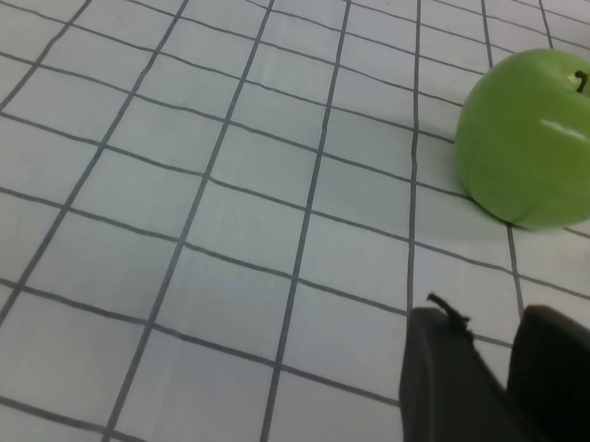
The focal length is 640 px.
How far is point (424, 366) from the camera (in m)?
0.100
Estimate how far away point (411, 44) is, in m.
0.404
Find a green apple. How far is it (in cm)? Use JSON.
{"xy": [552, 131], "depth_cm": 26.6}
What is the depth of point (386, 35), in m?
0.406
